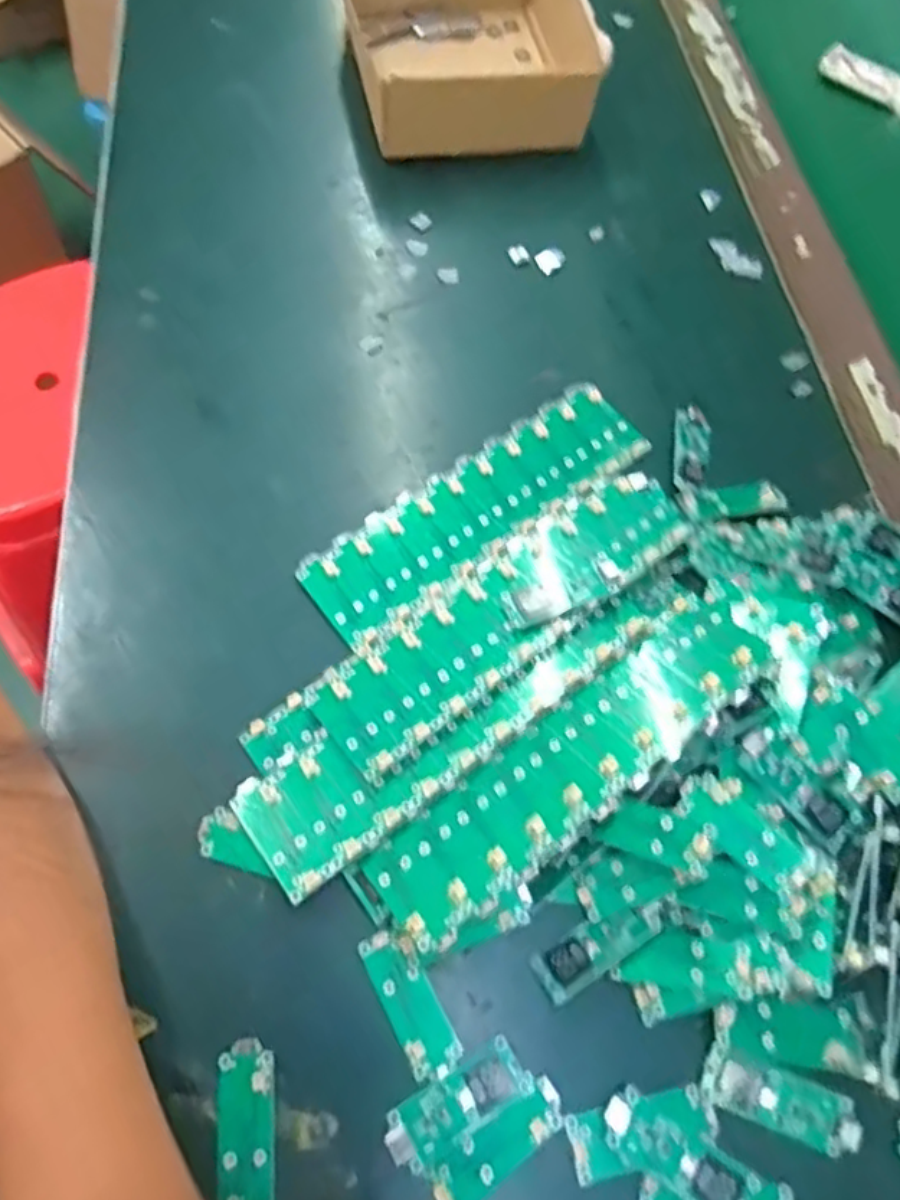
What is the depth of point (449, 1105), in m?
0.286
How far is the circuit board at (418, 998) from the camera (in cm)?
30.6
